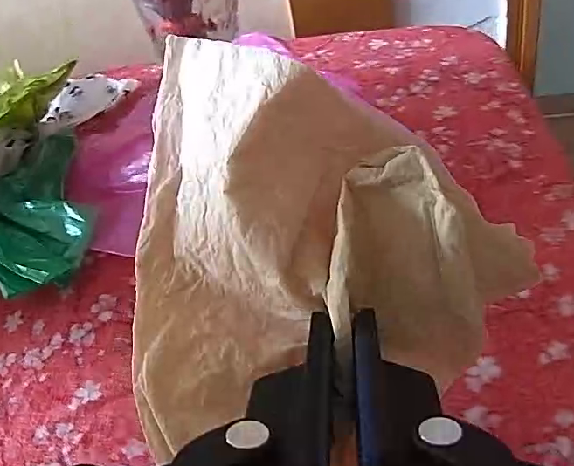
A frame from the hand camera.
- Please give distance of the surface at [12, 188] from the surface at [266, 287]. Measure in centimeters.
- 16.7 centimeters.
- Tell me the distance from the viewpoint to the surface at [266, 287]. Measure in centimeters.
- 12.9 centimeters.
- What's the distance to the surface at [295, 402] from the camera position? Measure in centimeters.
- 9.1 centimeters.
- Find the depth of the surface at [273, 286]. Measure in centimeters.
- 12.7 centimeters.
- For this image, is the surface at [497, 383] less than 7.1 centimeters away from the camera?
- No.
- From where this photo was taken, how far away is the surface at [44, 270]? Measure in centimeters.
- 19.8 centimeters.
